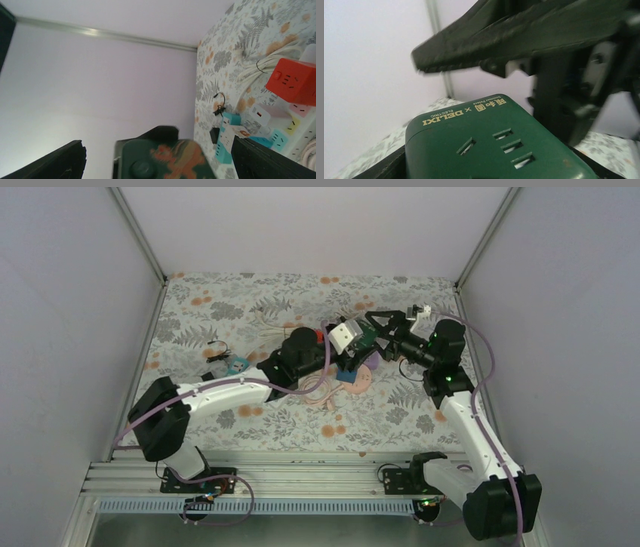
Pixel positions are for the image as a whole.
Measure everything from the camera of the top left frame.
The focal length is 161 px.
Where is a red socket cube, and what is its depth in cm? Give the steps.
Pixel: (294, 84)
Edges: (289, 102), (296, 60)
Size in the image = √((296 − 289)² + (102 − 60)²) = 43 px
True size ≈ 6.7 cm
Depth = focal length × true size ÷ size in the image = 161 × 6.7 ÷ 43 = 25.1 cm
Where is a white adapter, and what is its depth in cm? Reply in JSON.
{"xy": [260, 114], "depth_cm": 31.1}
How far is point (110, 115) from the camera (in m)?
0.793
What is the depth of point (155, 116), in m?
0.833
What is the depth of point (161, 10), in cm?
65.9
